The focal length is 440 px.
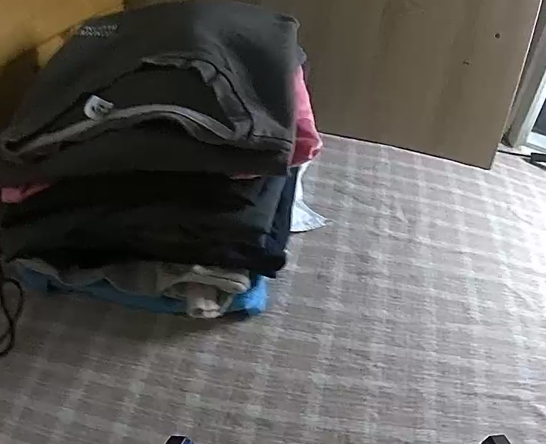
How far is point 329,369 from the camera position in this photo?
0.35 meters

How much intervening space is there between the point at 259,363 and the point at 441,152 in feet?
1.54

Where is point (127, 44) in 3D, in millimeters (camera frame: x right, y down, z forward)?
(-124, -153, 338)

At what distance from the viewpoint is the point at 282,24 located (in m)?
0.38

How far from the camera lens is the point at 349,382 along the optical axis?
33.7 cm

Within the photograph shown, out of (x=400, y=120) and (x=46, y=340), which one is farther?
(x=400, y=120)

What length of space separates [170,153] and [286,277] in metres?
0.18

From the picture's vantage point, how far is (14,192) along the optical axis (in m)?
0.31

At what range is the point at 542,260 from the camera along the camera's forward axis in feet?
1.55

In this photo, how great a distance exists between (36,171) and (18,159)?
0.02 meters

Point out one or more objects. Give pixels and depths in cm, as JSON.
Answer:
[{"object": "checked cloth", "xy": [418, 353], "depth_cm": 36.0}]

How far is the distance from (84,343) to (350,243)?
0.28 m

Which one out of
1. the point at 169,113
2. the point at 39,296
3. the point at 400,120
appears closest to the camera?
the point at 169,113

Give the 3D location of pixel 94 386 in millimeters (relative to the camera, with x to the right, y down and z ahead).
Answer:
(-152, 126, 326)

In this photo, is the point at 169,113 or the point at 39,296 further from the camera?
the point at 39,296

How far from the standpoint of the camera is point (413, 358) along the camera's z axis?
1.168 feet

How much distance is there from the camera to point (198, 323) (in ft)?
1.24

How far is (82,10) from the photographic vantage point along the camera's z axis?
49.5cm
